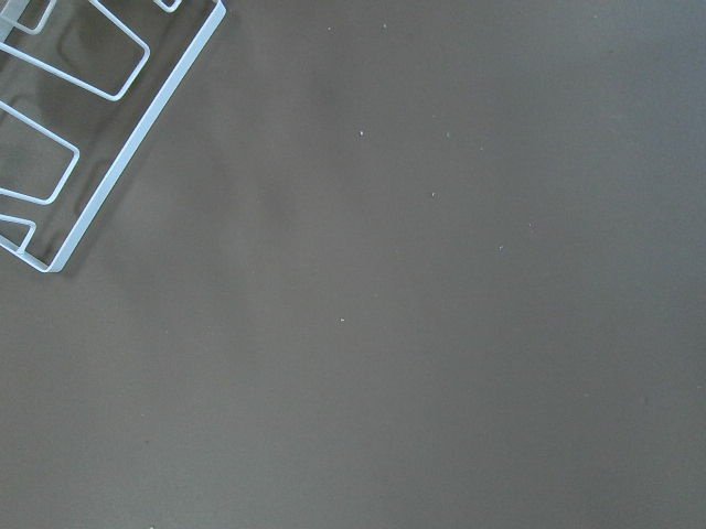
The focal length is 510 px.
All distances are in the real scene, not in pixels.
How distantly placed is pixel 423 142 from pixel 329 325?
0.14 m

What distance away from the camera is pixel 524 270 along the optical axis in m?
0.36

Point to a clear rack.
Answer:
[65, 132]

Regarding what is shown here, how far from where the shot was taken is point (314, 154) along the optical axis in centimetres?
35.9

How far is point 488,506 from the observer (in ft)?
1.17

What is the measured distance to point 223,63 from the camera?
36.1 cm

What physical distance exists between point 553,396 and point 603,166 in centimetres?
16.3

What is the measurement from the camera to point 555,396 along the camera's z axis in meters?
0.36

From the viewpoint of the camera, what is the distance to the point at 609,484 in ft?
1.16

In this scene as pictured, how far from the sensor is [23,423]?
0.36m

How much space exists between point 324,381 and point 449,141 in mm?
189

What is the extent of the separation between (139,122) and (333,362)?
213 mm

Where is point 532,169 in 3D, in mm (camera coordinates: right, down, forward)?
(124, -68, 357)

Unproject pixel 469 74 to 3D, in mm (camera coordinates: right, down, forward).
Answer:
(81, -135, 358)

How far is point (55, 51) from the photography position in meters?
0.35
